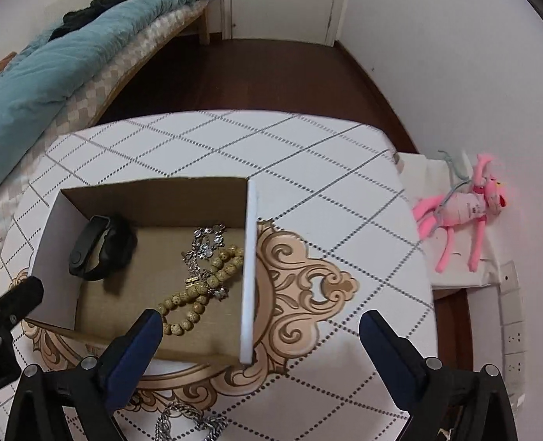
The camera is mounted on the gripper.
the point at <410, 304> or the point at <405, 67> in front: point at <410, 304>
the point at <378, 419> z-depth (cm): 14.3
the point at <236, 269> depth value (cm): 18.5
